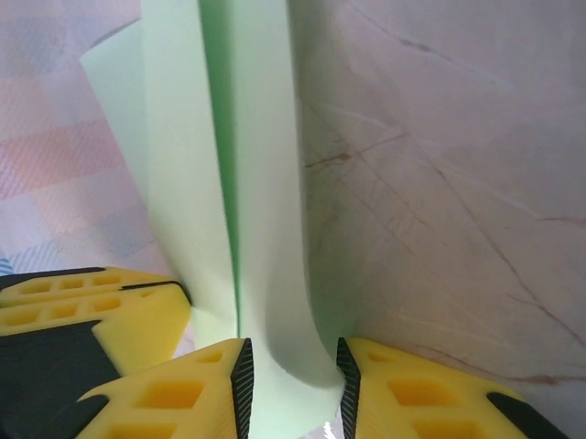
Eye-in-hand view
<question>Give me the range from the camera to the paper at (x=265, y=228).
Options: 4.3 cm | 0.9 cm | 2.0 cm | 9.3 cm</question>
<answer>9.3 cm</answer>
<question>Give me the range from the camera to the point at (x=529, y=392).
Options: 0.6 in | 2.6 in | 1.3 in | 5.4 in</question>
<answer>2.6 in</answer>
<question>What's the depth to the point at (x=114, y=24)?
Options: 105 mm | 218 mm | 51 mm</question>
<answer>105 mm</answer>
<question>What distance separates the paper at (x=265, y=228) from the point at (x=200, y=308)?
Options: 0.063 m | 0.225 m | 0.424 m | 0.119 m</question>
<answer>0.063 m</answer>
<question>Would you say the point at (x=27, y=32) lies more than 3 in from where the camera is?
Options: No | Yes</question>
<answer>Yes</answer>
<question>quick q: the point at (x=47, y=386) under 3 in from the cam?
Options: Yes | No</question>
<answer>No</answer>
